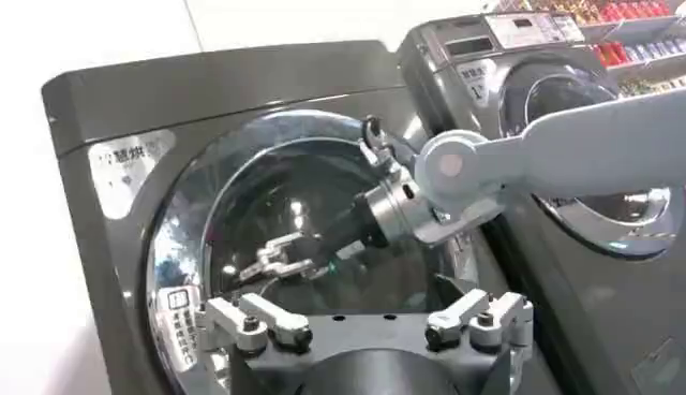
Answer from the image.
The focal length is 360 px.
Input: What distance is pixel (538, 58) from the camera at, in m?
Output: approx. 0.99 metres
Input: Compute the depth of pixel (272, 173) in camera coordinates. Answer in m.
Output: approx. 0.60 metres
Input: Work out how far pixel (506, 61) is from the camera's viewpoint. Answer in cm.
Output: approx. 94 centimetres
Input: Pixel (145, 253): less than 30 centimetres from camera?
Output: nope
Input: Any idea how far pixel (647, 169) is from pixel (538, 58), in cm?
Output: approx. 84 centimetres
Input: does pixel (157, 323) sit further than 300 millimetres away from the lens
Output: yep
